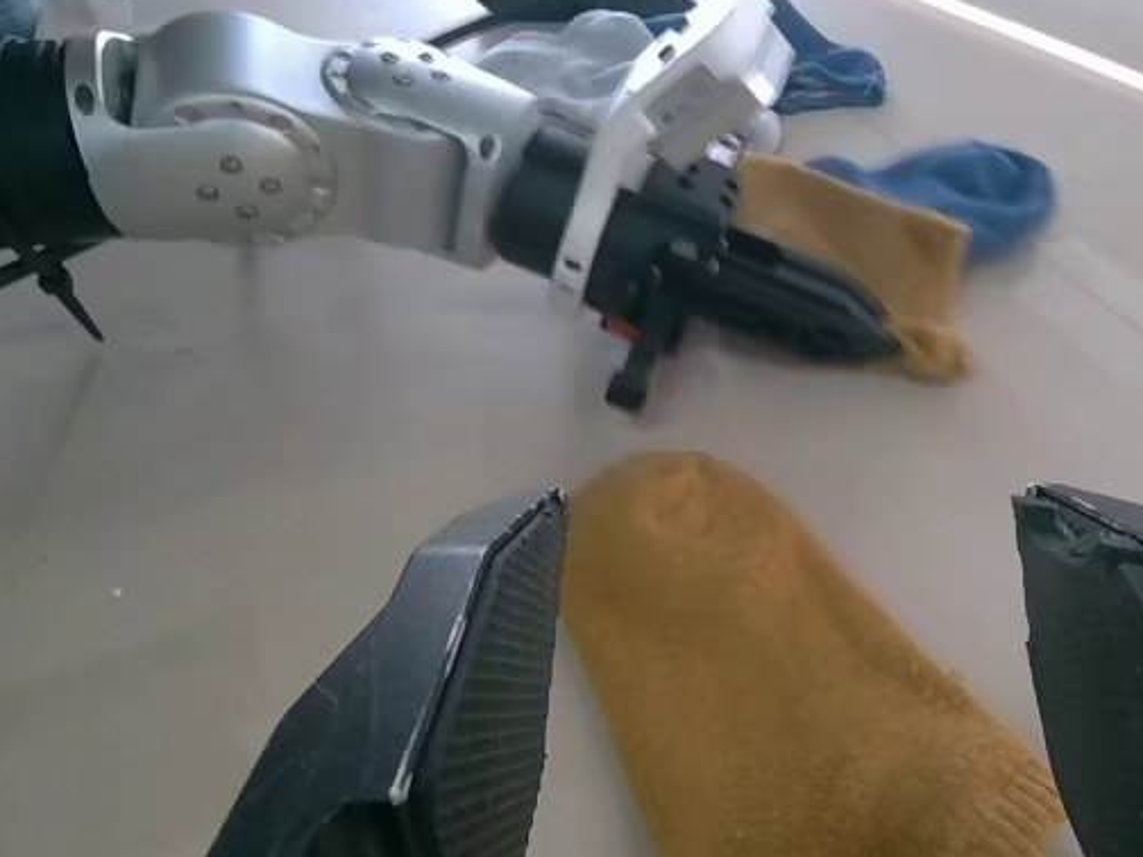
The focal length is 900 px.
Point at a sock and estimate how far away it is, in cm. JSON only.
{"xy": [847, 815], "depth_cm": 18.4}
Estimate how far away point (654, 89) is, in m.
0.258
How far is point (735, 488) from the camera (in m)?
0.252
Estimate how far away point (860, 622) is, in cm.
22.4
